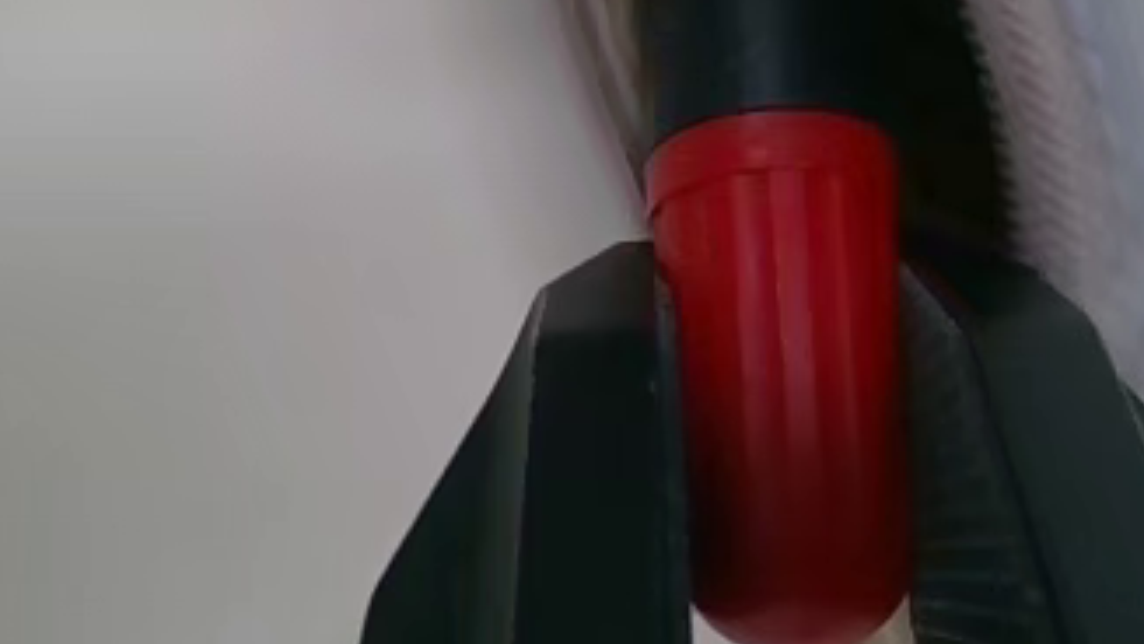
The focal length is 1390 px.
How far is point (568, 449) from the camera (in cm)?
6.9
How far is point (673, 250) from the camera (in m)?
0.089
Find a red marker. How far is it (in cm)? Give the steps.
Location: (774, 183)
Edges: (648, 107), (875, 100)
Size in pixels = √((875 - 648)² + (107 - 100)²) = 227 px
True size ≈ 1.5 cm
Distance = focal length · true size / size in pixels = 1390 · 1.5 / 227 = 9.2 cm
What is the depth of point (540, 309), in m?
0.083
